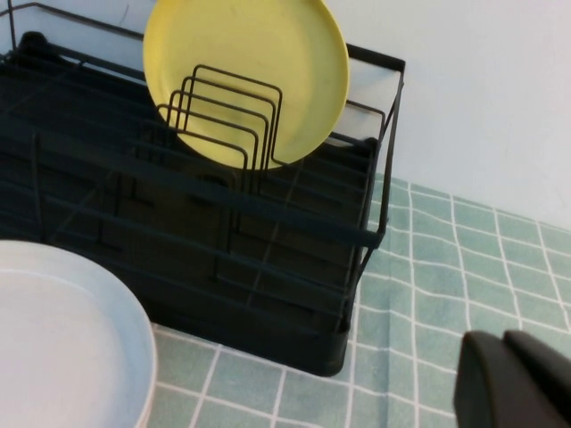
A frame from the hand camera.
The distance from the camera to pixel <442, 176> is 61.9 cm.
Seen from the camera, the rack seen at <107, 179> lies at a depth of 48.4 cm.
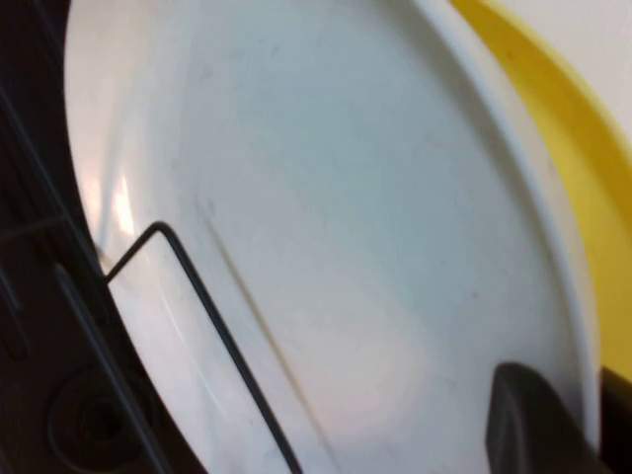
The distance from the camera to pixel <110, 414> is 24.8 cm.
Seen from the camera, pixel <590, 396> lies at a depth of 10.3 cm.
